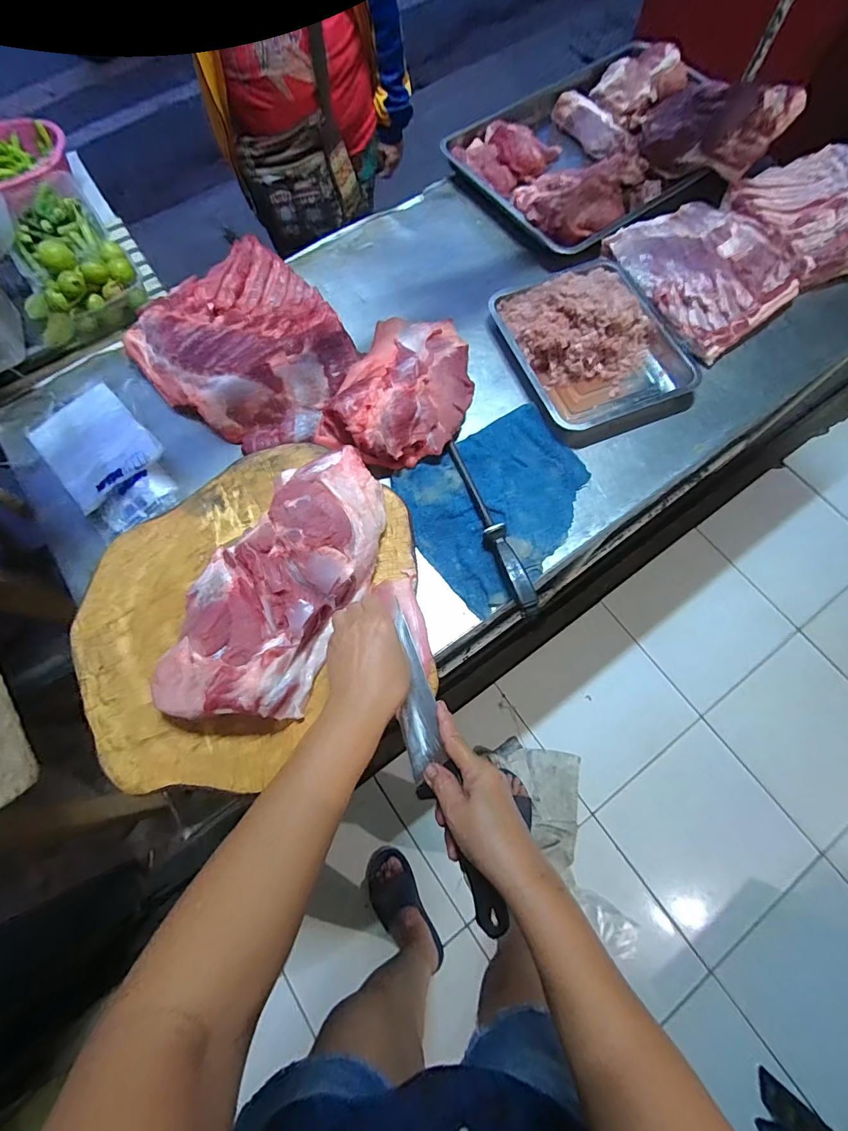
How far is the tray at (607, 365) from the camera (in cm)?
72.6
